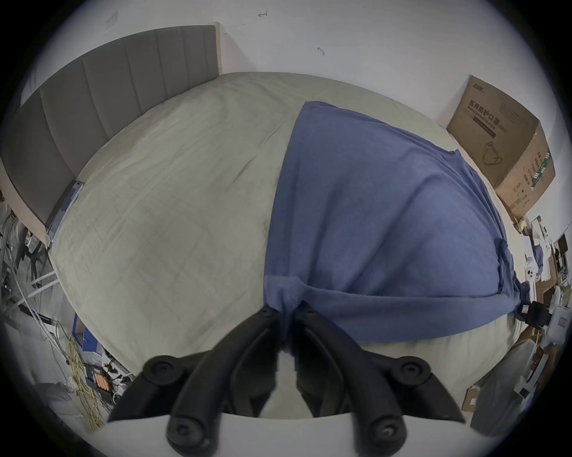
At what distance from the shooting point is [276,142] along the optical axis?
22.8 centimetres

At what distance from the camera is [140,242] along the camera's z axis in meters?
0.133

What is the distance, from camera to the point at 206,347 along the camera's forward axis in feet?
0.314

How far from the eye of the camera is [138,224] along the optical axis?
0.144 metres

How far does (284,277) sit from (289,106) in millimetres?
375

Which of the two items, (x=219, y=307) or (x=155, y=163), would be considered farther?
(x=155, y=163)

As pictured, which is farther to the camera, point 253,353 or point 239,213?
point 239,213

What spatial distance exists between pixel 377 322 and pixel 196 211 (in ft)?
0.646

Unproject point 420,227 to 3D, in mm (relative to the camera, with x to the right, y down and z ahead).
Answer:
(158, -3, 159)

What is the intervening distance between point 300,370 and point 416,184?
0.877ft

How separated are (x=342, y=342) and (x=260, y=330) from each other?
0.039 m

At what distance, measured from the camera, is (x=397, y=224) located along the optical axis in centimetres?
15.8

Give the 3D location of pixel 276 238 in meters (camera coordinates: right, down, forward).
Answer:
(-0.009, 0.008, 0.144)

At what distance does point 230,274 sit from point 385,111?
26.21 inches

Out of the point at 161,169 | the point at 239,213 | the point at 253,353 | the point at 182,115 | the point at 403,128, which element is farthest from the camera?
the point at 403,128

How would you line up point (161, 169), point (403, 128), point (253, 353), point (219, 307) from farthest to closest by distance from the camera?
1. point (403, 128)
2. point (161, 169)
3. point (219, 307)
4. point (253, 353)

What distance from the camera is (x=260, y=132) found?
9.54 inches

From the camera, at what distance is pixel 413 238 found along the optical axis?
0.497 feet

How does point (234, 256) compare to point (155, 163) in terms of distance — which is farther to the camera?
point (155, 163)

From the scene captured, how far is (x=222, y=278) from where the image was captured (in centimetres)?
12.5

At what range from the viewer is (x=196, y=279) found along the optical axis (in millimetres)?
123

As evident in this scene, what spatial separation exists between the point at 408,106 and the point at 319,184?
3.550ft

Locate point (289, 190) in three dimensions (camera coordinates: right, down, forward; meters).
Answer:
(0.003, -0.040, 0.175)
